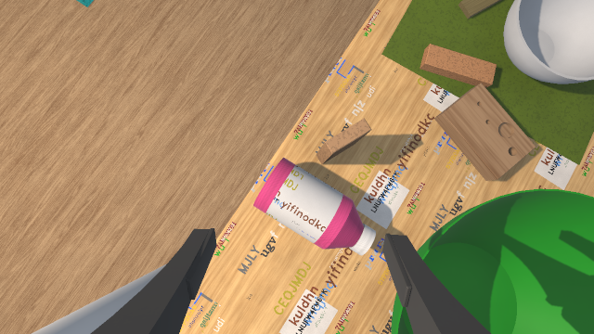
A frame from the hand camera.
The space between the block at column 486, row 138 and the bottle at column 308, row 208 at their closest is 15 cm.
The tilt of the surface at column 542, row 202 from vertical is 19 deg.
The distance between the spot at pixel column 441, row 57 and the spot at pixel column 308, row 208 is 25 cm.
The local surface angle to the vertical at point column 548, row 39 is 88 deg.
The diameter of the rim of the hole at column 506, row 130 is 2 cm.
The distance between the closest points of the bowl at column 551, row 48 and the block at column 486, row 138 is 4 cm.
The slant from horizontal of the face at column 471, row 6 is 1 deg.
